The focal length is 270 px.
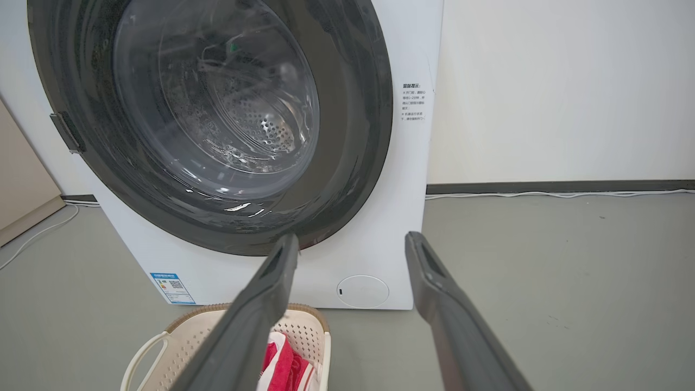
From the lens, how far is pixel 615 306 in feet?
1.660

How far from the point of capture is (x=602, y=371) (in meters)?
0.423

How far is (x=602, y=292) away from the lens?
1.749ft

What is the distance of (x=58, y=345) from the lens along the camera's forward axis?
0.552 m

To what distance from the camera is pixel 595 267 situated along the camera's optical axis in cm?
58.2

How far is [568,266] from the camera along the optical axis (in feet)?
1.944

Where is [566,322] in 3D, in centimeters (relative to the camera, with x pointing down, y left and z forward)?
(24.5, -42.4, 49.7)

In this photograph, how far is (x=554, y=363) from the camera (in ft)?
1.455

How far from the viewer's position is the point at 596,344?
18.04 inches

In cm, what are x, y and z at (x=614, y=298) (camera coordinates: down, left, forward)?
(21.1, -55.1, 51.9)

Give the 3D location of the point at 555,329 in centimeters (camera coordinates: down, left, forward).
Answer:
(25.4, -39.6, 49.0)

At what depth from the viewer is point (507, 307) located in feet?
1.752
